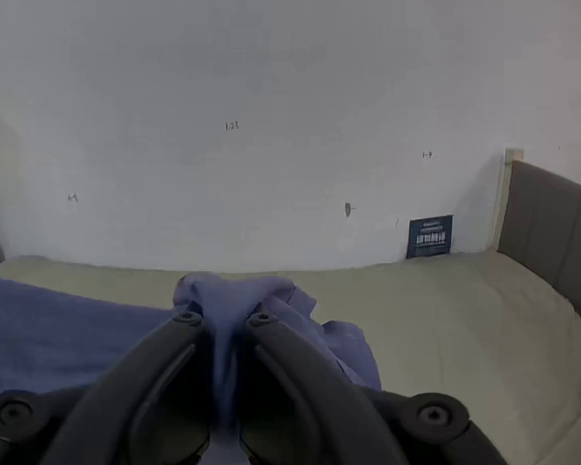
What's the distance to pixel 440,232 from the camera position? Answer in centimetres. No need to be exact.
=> 95 centimetres
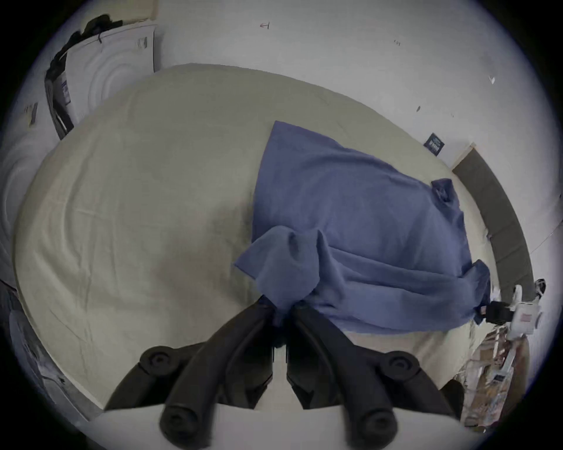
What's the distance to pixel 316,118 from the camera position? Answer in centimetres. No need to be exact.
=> 33 centimetres
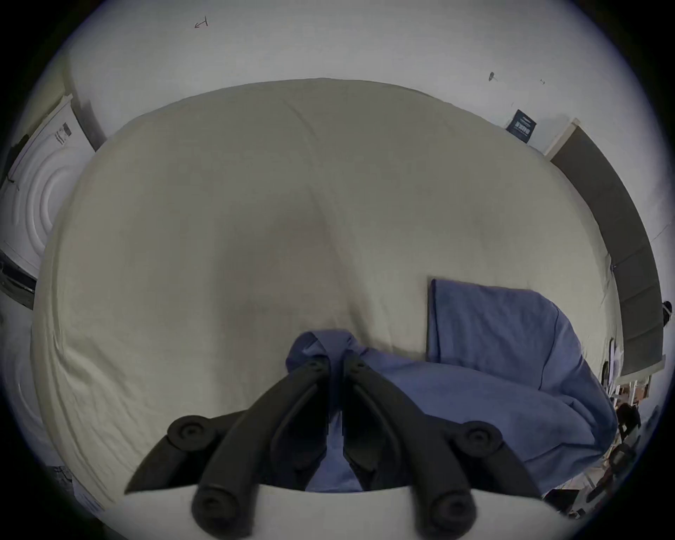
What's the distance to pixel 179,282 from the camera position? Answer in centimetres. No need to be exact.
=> 15 centimetres
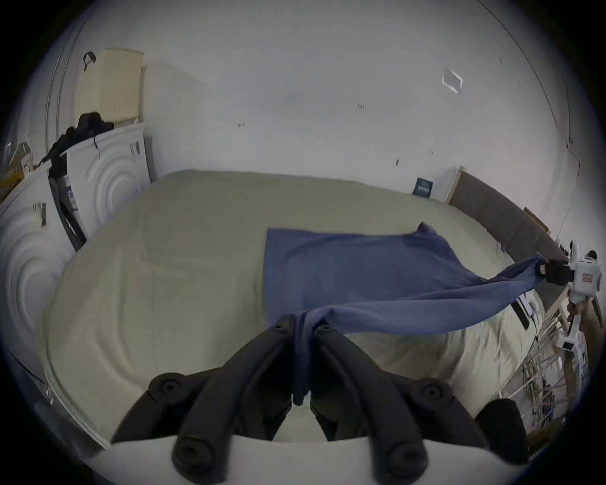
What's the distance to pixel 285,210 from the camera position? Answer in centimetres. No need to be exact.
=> 58 centimetres
